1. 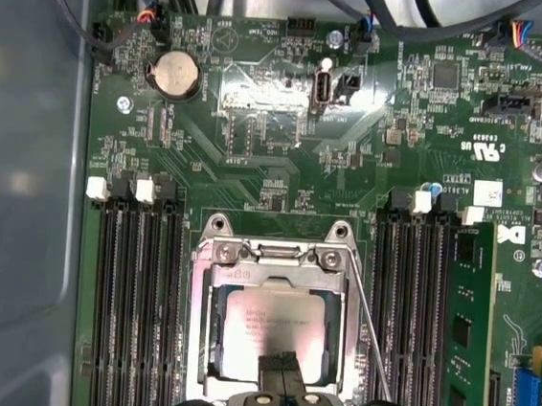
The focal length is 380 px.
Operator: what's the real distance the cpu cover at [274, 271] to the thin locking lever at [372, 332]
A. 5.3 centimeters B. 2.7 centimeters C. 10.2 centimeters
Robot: A. 5.3 centimeters
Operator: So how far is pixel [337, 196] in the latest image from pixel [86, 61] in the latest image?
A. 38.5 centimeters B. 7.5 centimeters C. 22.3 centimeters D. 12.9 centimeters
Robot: D. 12.9 centimeters
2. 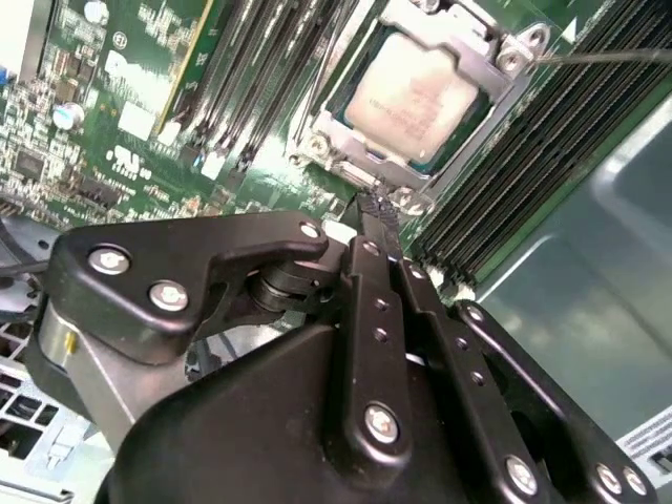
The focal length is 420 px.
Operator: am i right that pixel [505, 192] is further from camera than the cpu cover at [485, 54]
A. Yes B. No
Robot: A. Yes
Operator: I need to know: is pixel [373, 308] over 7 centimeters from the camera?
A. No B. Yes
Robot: B. Yes
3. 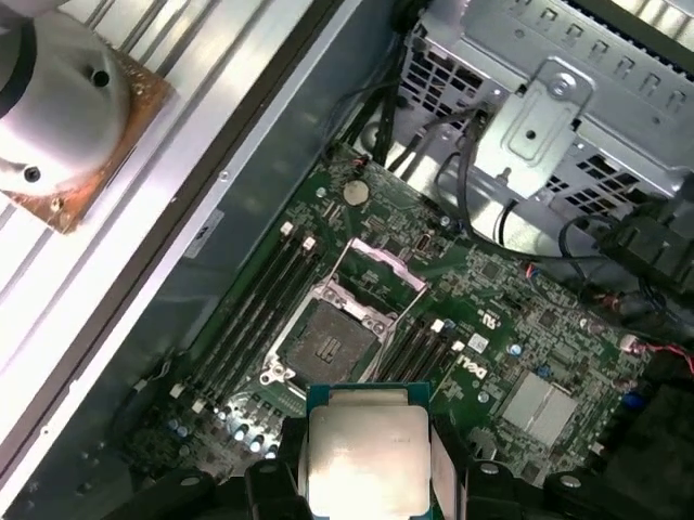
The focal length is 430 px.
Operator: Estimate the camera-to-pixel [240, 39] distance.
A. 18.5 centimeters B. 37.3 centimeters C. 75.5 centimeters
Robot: B. 37.3 centimeters
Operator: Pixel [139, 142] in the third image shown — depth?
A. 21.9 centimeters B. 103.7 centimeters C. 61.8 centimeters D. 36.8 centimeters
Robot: D. 36.8 centimeters
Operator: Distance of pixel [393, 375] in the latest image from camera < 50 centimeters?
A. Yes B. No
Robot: A. Yes
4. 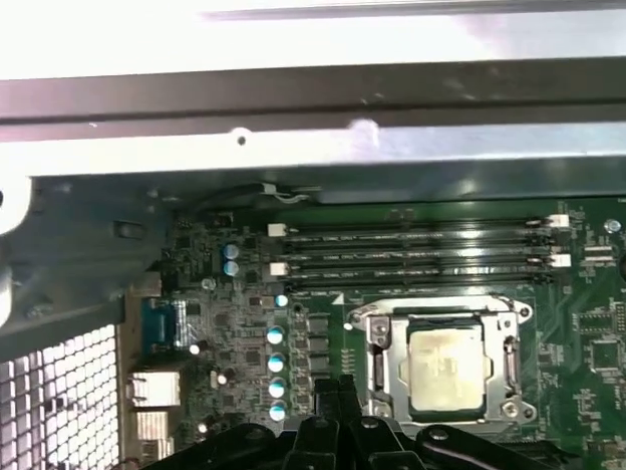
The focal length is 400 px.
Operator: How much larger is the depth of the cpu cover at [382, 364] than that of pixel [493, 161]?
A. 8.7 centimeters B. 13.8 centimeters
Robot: B. 13.8 centimeters
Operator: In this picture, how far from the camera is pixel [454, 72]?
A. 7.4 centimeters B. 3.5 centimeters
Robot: A. 7.4 centimeters
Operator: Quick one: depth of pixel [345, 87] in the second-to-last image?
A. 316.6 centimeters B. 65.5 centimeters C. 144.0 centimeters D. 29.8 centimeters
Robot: D. 29.8 centimeters
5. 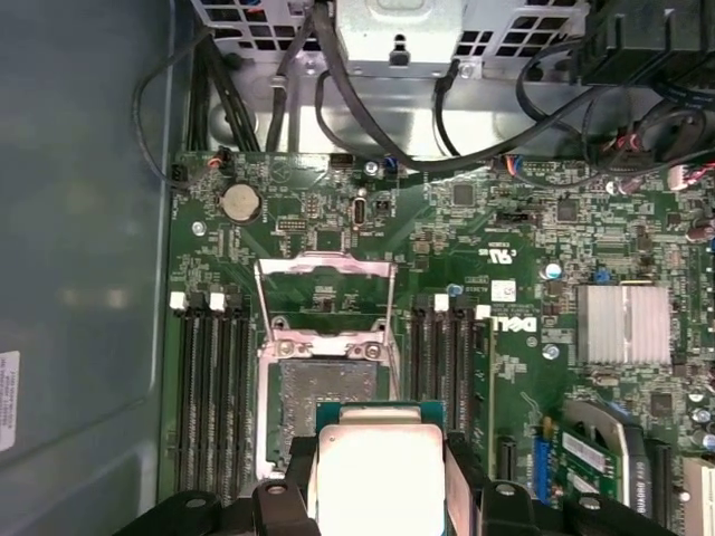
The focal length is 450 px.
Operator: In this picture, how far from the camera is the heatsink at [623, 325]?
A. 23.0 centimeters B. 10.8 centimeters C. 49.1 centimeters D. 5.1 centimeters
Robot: A. 23.0 centimeters
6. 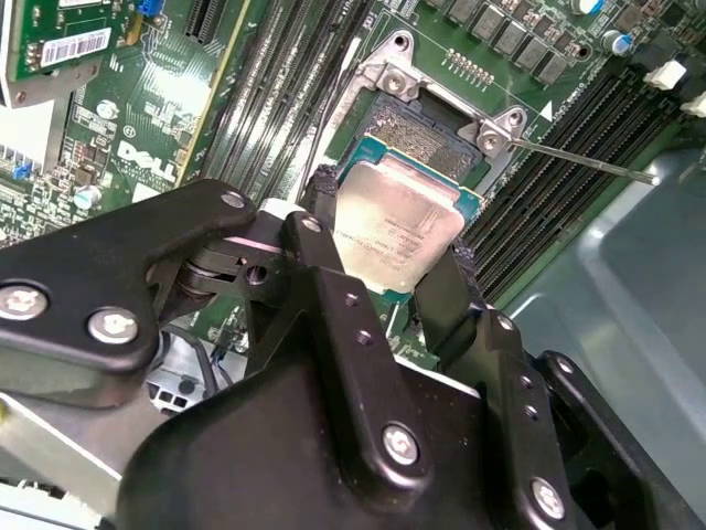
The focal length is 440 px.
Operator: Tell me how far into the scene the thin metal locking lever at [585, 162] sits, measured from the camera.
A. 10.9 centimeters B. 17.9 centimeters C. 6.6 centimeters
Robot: B. 17.9 centimeters
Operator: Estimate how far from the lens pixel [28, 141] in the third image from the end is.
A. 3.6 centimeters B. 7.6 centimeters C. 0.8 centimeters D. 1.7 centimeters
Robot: B. 7.6 centimeters
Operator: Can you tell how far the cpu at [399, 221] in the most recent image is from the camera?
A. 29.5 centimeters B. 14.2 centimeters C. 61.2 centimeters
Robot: B. 14.2 centimeters
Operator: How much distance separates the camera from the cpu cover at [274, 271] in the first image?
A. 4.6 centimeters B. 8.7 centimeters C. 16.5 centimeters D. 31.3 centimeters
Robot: C. 16.5 centimeters
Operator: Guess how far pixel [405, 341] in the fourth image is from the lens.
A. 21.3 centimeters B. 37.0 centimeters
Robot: A. 21.3 centimeters
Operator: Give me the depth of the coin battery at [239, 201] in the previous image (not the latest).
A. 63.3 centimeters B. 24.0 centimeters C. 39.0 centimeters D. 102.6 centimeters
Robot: B. 24.0 centimeters
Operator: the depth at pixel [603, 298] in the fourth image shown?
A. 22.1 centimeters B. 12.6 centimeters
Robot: A. 22.1 centimeters
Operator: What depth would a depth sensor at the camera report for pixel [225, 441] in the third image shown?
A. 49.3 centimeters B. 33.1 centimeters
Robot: B. 33.1 centimeters
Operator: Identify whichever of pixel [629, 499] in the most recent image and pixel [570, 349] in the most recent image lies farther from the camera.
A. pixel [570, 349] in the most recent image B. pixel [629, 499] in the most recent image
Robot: A. pixel [570, 349] in the most recent image
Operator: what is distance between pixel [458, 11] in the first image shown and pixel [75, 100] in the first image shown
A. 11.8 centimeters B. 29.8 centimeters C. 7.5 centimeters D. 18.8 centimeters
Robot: D. 18.8 centimeters
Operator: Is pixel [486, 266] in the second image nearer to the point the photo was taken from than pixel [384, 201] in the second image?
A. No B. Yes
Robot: A. No
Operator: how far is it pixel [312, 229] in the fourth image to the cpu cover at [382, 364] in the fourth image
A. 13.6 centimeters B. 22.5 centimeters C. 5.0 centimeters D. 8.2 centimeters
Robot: D. 8.2 centimeters
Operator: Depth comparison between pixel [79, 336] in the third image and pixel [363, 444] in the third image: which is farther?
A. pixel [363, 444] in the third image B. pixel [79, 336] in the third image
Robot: B. pixel [79, 336] in the third image
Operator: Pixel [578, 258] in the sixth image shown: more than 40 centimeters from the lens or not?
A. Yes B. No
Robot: B. No
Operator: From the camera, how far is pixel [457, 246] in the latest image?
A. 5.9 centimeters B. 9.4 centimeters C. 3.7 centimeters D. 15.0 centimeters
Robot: D. 15.0 centimeters
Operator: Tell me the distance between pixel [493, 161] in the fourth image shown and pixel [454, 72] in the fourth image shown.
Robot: 1.8 centimeters
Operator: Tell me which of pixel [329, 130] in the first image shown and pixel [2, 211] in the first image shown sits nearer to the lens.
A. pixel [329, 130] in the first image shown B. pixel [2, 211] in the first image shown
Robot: B. pixel [2, 211] in the first image shown
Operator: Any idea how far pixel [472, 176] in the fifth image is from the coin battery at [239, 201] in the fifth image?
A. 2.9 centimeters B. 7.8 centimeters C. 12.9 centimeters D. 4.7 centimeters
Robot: C. 12.9 centimeters
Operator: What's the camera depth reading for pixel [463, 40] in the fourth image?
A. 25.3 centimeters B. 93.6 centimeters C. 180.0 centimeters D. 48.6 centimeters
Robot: A. 25.3 centimeters
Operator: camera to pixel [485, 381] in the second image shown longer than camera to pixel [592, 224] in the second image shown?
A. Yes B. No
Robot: B. No
